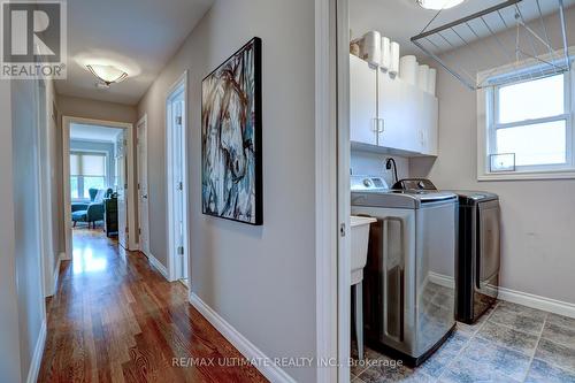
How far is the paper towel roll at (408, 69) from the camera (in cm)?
257.0
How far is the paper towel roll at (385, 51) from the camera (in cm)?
218.4
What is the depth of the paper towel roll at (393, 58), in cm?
227.5
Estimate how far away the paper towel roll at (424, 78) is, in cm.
274.8
